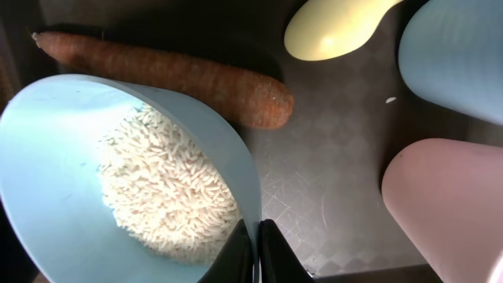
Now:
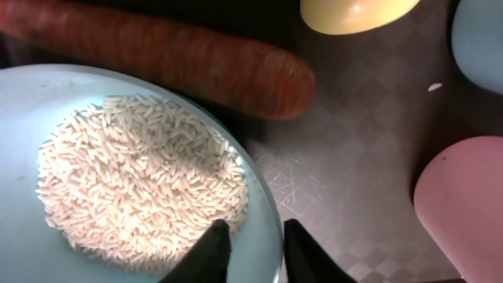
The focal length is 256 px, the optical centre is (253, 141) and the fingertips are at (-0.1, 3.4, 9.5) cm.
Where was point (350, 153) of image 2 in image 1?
[328, 153]
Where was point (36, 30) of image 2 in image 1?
[90, 65]
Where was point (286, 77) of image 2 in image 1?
[270, 102]
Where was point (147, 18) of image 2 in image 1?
[170, 57]
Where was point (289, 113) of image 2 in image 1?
[274, 125]
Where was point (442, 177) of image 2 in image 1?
[401, 171]
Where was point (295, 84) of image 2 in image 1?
[278, 106]
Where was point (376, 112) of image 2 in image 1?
[347, 120]
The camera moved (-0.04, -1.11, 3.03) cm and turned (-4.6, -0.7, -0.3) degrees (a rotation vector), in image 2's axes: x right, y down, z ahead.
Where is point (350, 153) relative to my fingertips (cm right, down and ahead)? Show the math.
Same point in image 1: (328, 153)
Lens distortion: small
Without the rotation = (328, 153) rotated by (4.6, 0.7, 0.3) degrees = (331, 133)
Shift in y = 133 − 153 = -20 px
Pixels from centre = 133 − 141 = -8 px
Depth = (focal length × move down − pixels from centre × move ahead) / shift = (256 × (-1.11) − (-8) × 3.03) / (-20) = (-284.16 − (-24.24)) / (-20) = -259.92 / (-20) = 13.0 cm
Right of the camera = (x − centre x) × depth / focal length = (350 − 253) × 13.0 / 256 = 4.9 cm
Down from the camera = (y − centre y) × depth / focal length = (153 − 141) × 13.0 / 256 = 0.6 cm
Offset = (right, down, depth) − fingertips = (4.9, 0.6, 13.0) − (-0.1, 3.4, 9.5) = (5.0, -2.8, 3.5) cm
Between the fingers? no
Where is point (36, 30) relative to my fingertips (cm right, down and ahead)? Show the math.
Same point in image 1: (90, 65)
Lens distortion: small
Without the rotation = (90, 65) rotated by (4.6, 0.7, 0.3) degrees = (90, 42)
Shift in x = 90 − 36 = 54 px
Pixels from centre = 90 − 253 = -163 px
Depth = (focal length × move right − pixels from centre × move ahead) / shift = (256 × (-0.04) − (-163) × 3.03) / 54 = (-10.24 − (-493.89)) / 54 = 483.65 / 54 = 9.0 cm
Right of the camera ≈ -7.7 cm
Down from the camera ≈ -4.0 cm
Offset = (right, down, depth) − fingertips = (-7.7, -4.0, 9.0) − (-0.1, 3.4, 9.5) = (-7.6, -7.4, -0.5) cm
Between the fingers? no
